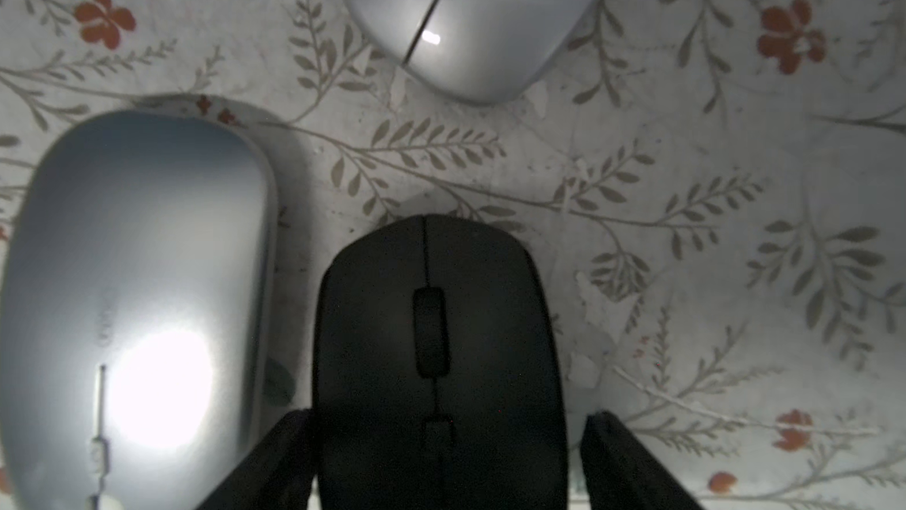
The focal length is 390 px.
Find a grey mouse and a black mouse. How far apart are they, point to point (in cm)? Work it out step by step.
Grey mouse: at (139, 271), depth ≈ 8.6 cm
Black mouse: at (438, 504), depth ≈ 8.1 cm
Offset in the image plane ≈ 8.0 cm
Depth offset = 8.6 - 8.1 = 0.5 cm
Total distance = √(offset in the image plane² + depth offset²) = √(8.0² + 0.5²) = 8.0 cm
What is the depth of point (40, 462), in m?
0.09
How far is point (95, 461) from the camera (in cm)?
8.5
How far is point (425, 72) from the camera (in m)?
0.09
